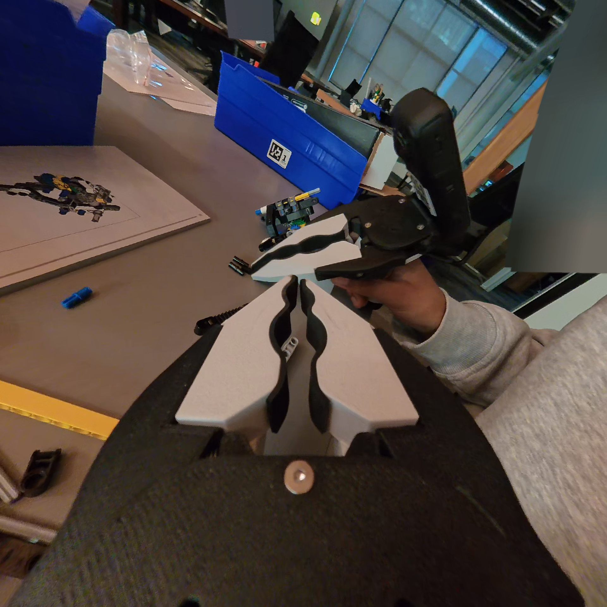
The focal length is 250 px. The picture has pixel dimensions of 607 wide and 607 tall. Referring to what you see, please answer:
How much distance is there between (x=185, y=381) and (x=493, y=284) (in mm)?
4268

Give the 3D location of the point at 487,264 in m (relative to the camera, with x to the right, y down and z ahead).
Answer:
(2.762, -0.591, 3.827)

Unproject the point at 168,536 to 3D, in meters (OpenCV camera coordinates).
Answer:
(-0.023, 0.039, 0.043)

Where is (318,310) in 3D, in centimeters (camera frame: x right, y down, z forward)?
(0.6, 0.3, 10.5)

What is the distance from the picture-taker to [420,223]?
21.0cm

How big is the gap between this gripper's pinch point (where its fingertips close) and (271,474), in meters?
0.113

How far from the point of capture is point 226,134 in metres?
0.460

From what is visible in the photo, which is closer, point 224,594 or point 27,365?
point 224,594

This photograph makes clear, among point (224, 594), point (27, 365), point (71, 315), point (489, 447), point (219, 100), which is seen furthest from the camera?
point (219, 100)

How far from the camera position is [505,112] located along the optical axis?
14.229 ft

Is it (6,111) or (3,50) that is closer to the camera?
(3,50)

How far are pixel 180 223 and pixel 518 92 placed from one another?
6372 mm

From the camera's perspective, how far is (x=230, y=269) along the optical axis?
23.7cm

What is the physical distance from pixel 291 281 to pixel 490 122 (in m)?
6.512

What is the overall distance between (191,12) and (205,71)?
7.030 feet

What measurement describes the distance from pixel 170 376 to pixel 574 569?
212 mm

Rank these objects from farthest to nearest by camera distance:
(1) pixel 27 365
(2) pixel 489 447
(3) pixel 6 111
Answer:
(3) pixel 6 111 → (1) pixel 27 365 → (2) pixel 489 447

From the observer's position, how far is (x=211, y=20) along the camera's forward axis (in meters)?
1.890

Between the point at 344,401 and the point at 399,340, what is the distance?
0.249 m

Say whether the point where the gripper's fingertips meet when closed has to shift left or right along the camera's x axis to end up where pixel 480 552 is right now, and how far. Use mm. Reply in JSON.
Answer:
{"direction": "right", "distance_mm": 29}

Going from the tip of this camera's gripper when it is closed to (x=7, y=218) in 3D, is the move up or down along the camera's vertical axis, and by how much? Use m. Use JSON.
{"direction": "up", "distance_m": 0.040}

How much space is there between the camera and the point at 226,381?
74mm

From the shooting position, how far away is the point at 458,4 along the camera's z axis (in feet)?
13.841

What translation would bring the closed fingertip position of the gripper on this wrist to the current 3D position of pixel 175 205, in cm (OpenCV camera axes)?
(-12.7, -8.4, 10.2)

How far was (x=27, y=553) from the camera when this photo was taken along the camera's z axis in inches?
3.44

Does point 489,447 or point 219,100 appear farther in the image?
point 219,100

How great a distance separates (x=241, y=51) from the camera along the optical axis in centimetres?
206.5
